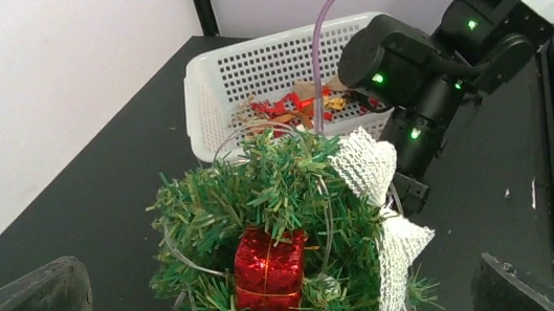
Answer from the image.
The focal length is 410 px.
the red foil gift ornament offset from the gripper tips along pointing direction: 9.0 cm
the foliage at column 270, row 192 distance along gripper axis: 9.5 cm
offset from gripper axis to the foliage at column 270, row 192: left: 0.6 cm; down: 3.6 cm
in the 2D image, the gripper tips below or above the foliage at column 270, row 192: below
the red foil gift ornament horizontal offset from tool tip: left: 0.8 cm
